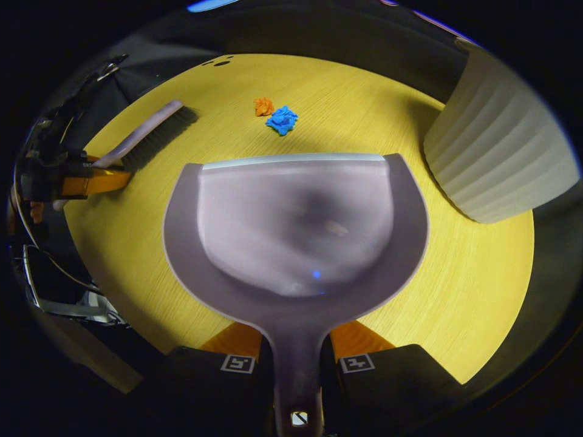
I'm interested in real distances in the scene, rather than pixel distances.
- How far are the spot at pixel [184, 111] and the spot at pixel [317, 329] from each other?
- 358 mm
- Is it the spot at pixel [378, 275] or the spot at pixel [446, 243] that's closer to the camera?
- the spot at pixel [378, 275]
- Estimate how far from the lens the spot at pixel [390, 152] is.
- 222 mm
- Does the gap between the lens and the spot at pixel [149, 178] exceed 550 mm? (yes/no)
- no
- Is the gap between the camera and the spot at pixel [317, 329] smaller than 50 mm? (yes/no)
- no
- Which lies at the greater depth: the spot at pixel [185, 254] or the spot at pixel [184, 111]?
- the spot at pixel [184, 111]
- need distance the spot at pixel [185, 254] to the spot at pixel [390, 152]
- 269 mm
